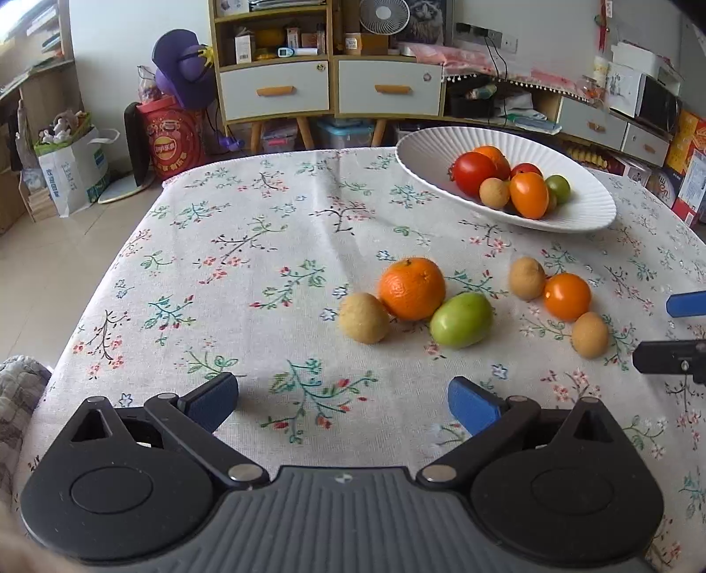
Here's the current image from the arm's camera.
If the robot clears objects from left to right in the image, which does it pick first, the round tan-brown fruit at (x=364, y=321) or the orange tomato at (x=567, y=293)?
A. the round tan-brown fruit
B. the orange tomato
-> A
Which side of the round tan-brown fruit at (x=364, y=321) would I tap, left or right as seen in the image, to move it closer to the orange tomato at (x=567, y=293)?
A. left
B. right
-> A
